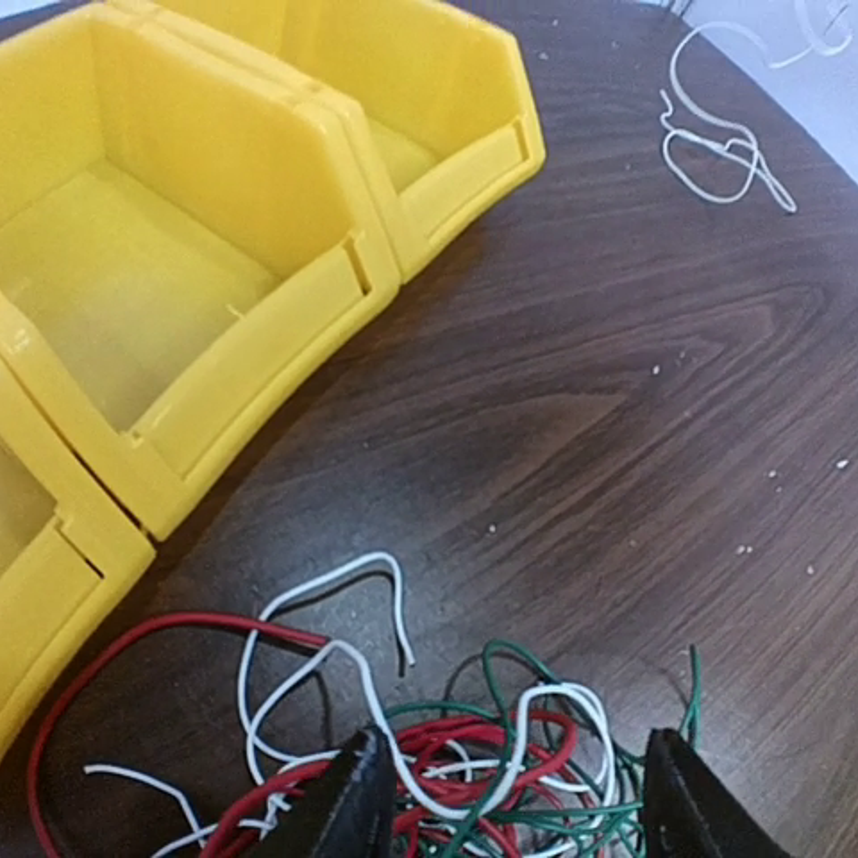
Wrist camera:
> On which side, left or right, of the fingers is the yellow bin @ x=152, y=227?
I'd say left.
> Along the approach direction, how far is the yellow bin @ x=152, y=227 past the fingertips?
Around 16.3 centimetres forward.
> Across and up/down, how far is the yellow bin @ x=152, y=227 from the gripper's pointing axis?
The gripper should go 15.2 centimetres left and 8.4 centimetres up.
